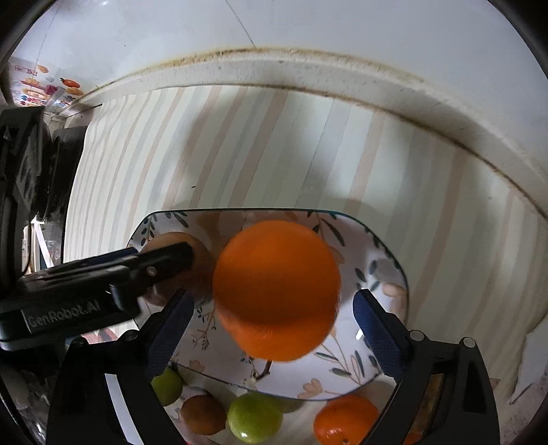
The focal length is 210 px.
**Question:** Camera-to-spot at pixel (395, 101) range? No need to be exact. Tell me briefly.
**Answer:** About 0.13 m from the camera.

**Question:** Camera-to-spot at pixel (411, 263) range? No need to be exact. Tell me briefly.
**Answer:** About 0.14 m from the camera.

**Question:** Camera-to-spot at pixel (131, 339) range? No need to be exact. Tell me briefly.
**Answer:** About 0.06 m from the camera.

